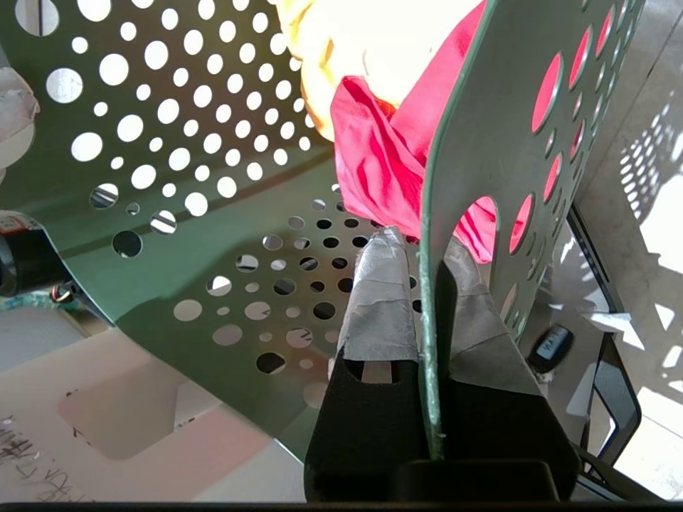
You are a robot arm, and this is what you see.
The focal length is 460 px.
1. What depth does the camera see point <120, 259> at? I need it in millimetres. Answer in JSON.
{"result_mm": 276}
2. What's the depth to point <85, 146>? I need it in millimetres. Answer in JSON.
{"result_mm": 242}
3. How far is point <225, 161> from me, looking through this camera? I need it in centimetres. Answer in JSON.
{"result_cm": 30.7}
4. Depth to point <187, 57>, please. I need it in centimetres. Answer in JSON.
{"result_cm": 25.8}
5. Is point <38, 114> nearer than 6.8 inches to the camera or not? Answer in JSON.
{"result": false}
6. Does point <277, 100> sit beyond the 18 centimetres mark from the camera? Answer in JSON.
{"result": true}
